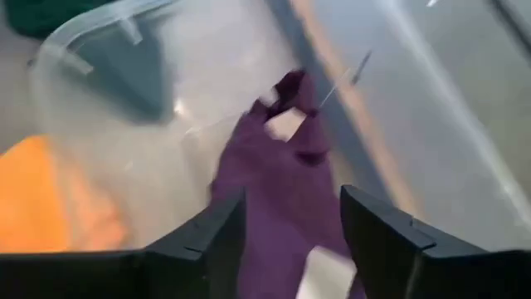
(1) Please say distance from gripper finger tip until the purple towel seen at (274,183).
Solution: ~0.101 meters
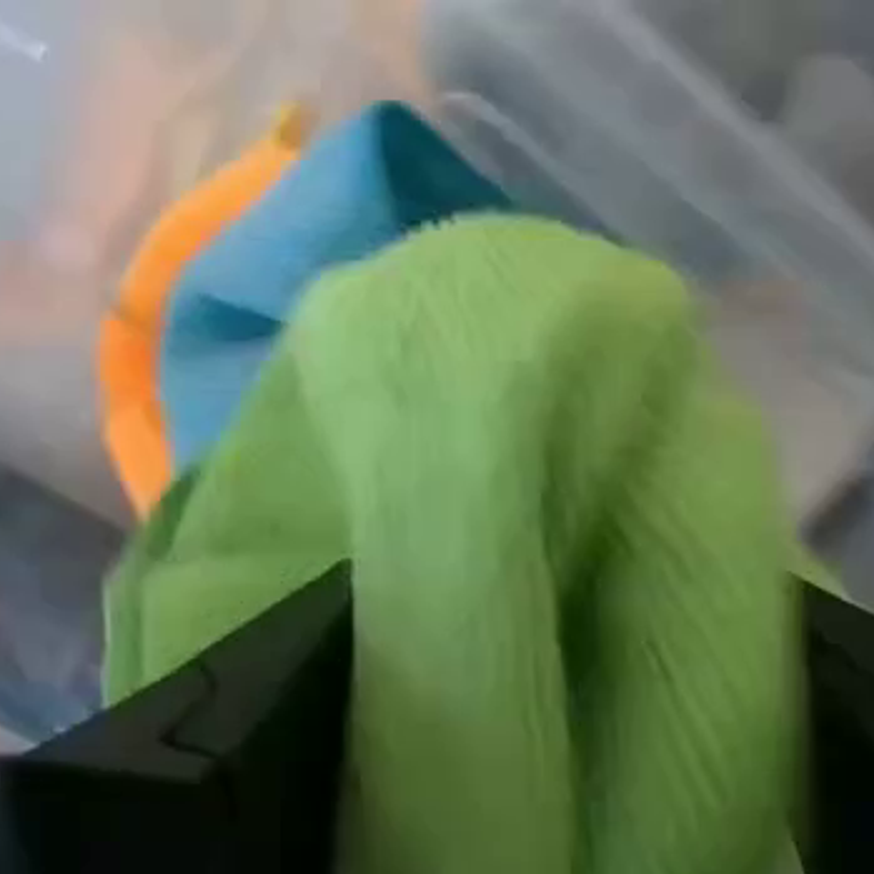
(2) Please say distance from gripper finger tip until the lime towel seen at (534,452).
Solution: ~0.033 meters
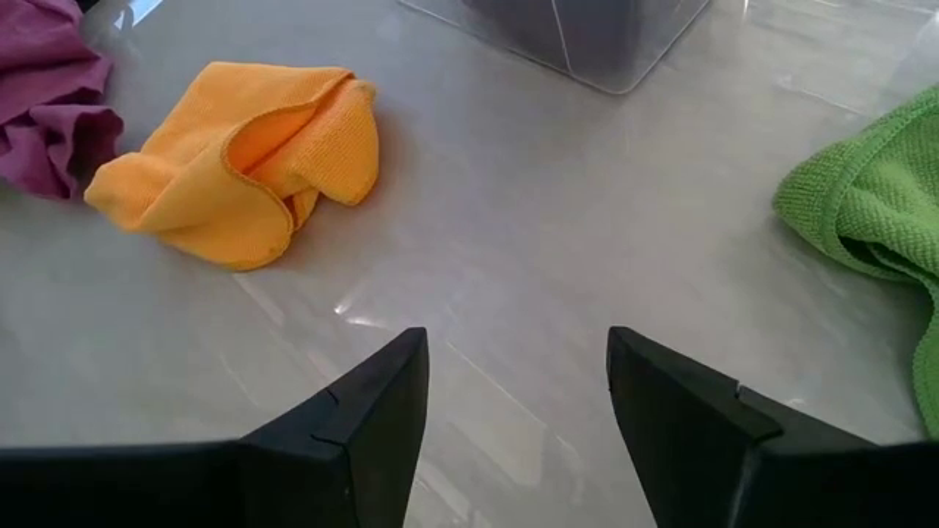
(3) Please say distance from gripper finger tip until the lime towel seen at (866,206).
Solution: ~0.164 meters
